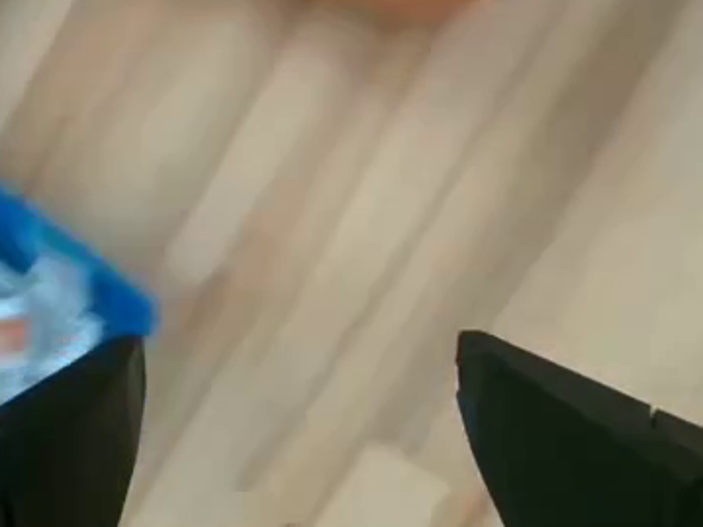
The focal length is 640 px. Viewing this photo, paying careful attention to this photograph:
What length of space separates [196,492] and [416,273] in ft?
0.448

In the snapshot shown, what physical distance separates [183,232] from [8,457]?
0.220 m

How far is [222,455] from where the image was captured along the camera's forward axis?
27.5 centimetres

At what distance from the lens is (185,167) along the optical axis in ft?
0.894

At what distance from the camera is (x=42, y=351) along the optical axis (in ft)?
0.844

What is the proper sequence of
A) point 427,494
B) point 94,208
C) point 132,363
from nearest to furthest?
1. point 132,363
2. point 94,208
3. point 427,494

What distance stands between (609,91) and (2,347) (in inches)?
11.31

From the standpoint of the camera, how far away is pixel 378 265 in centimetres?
28.4

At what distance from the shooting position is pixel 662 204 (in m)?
0.302

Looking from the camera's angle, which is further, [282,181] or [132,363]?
[282,181]

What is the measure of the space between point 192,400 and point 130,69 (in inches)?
5.89

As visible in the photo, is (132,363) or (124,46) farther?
(124,46)

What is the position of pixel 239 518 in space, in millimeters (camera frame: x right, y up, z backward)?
(-50, -112, -276)

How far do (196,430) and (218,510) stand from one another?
3.7cm

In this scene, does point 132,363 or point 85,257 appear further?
point 85,257

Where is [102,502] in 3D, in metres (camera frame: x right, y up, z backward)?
(-0.033, -0.032, -0.080)

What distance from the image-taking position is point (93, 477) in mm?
76

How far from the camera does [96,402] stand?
0.249ft

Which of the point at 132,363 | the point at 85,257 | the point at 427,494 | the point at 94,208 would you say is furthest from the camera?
the point at 427,494

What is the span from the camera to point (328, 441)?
0.281 meters

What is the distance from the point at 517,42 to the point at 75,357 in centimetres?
23.9

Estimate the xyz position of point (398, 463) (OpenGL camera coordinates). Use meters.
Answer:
(0.019, -0.087, -0.286)

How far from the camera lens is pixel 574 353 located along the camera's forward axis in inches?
11.66
